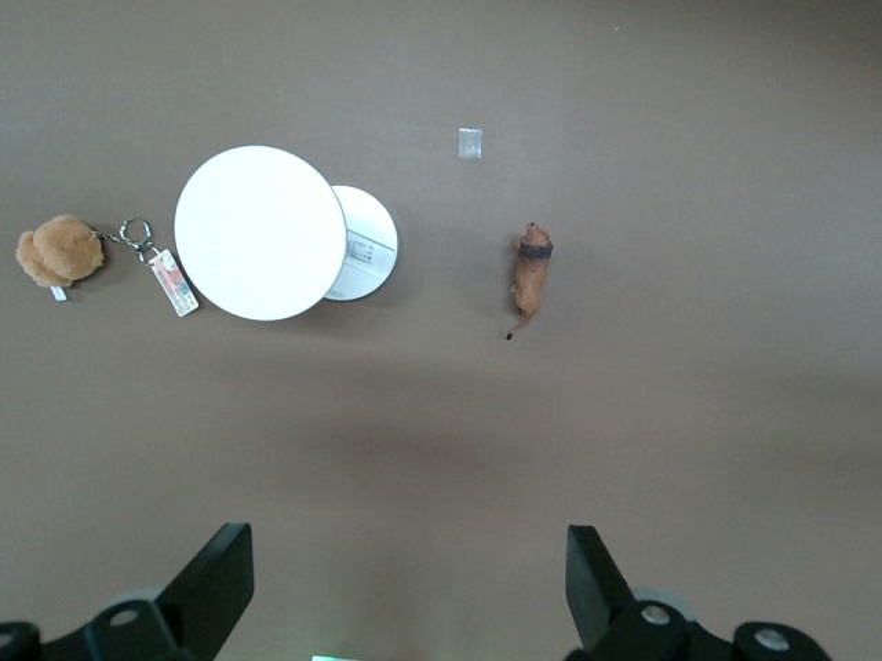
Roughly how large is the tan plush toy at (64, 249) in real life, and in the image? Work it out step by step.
True size ~ 7.5 cm
Endpoints: (24, 270), (93, 236)
Apparent size = sqrt((93 - 24)**2 + (270 - 236)**2) = 77 px
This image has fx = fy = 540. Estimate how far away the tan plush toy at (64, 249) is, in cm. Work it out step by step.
Depth = focal length * true size / apparent size = 540 * 7.5 / 77 = 52.6 cm
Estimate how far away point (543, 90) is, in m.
0.560
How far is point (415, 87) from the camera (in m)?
0.554
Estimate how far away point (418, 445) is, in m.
0.622
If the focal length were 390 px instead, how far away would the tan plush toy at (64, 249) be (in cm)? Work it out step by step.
Depth = focal length * true size / apparent size = 390 * 7.5 / 77 = 38.0 cm
